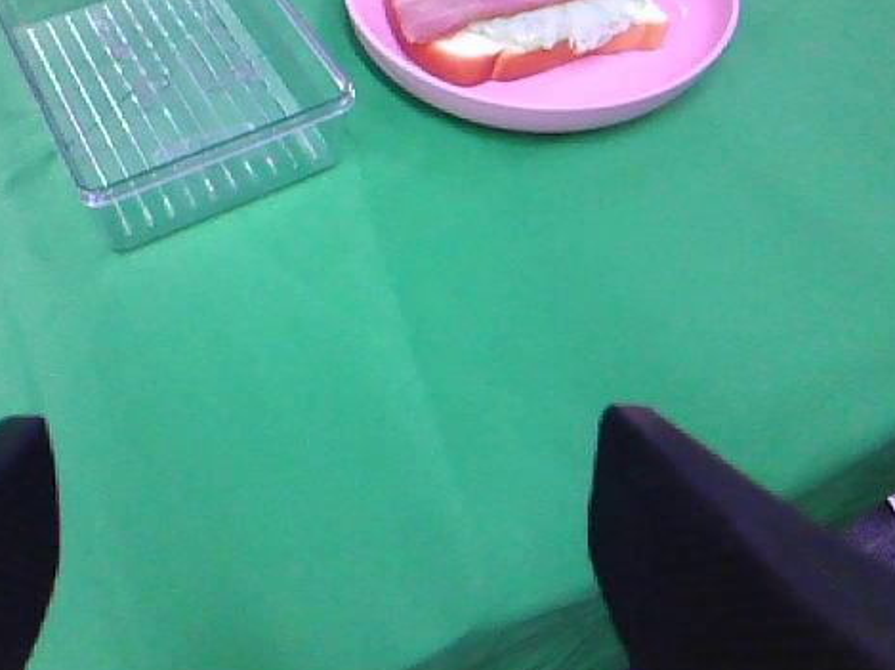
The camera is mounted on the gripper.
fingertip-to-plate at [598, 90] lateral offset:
right by 15.1 centimeters
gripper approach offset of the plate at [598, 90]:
38.3 centimeters
